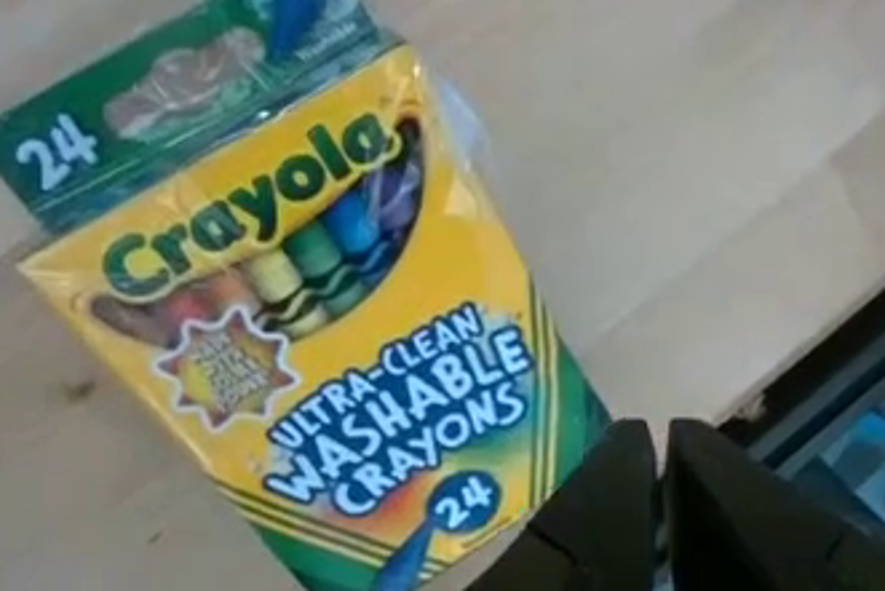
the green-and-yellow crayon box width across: 2.7 inches
